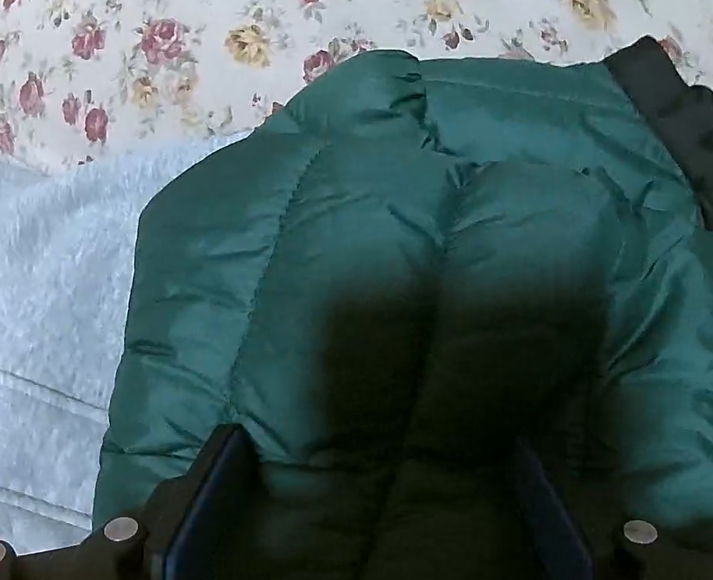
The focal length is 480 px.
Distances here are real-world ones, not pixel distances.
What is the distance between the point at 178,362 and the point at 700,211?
188 millimetres

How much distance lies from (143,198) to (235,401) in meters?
0.137

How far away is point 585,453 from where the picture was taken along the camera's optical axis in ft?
0.331

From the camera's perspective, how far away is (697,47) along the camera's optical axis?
0.588 feet

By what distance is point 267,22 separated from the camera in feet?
0.715

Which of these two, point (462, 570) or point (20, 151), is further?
point (20, 151)

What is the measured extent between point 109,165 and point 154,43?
83 mm

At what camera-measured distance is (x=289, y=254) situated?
0.125 m

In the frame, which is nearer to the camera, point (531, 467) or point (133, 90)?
point (531, 467)

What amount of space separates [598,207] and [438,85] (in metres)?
0.076

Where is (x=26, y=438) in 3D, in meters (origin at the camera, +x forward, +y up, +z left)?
(0.139, -0.051, 0.121)

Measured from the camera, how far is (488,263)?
11.6 cm

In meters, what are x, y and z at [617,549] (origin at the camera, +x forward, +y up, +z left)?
(0.065, -0.044, -0.044)

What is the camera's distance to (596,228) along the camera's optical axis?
0.118 m

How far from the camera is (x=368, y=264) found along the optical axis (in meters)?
0.119

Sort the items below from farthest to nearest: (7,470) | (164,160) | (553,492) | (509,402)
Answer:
(164,160), (7,470), (509,402), (553,492)

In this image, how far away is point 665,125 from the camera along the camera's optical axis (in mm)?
150

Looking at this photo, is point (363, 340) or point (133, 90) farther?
point (133, 90)

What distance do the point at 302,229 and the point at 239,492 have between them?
2.68 inches

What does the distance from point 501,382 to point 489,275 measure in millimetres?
27

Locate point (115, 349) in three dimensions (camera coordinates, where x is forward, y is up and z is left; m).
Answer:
(0.175, -0.022, 0.097)

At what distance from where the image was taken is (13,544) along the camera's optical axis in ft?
0.390

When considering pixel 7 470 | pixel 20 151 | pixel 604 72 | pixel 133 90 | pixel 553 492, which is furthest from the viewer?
pixel 20 151
